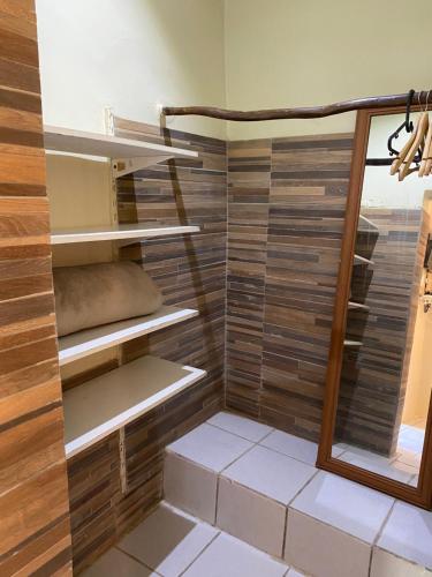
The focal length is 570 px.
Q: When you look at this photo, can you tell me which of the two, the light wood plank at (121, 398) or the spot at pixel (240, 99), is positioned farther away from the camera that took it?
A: The spot at pixel (240, 99).
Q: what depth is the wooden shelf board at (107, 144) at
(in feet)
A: 6.4 ft.
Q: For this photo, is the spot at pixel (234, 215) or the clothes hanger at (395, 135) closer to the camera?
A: The clothes hanger at (395, 135).
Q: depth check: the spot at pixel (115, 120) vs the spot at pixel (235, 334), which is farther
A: The spot at pixel (235, 334).
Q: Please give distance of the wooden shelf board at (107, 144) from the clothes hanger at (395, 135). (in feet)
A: 3.3 ft.
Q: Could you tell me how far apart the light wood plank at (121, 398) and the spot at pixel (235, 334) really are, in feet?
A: 3.4 ft.
